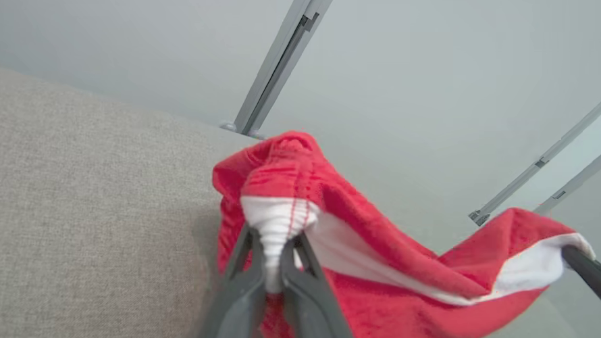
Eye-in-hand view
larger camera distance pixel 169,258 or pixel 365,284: pixel 169,258
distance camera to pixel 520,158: 1098 mm
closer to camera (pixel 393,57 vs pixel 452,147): pixel 393,57
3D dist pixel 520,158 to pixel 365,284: 1174 mm
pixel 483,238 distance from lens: 228 mm
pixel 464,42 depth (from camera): 751 mm
